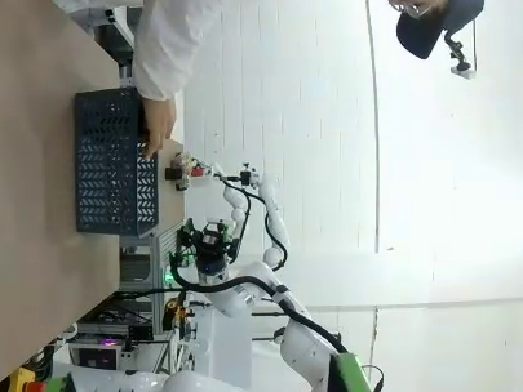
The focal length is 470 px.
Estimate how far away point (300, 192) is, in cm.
420.5
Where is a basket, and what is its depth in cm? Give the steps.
Location: (115, 182)
Opposite edges: (113, 89), (118, 234)
Size in the image = sqrt((118 - 113)**2 + (234 - 89)**2) = 145 px
Physical size ~ 27.8 cm
Depth = focal length * physical size / size in the image = 470 * 27.8 / 145 = 90.1 cm
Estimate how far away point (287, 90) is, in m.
4.177
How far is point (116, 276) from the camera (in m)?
1.219
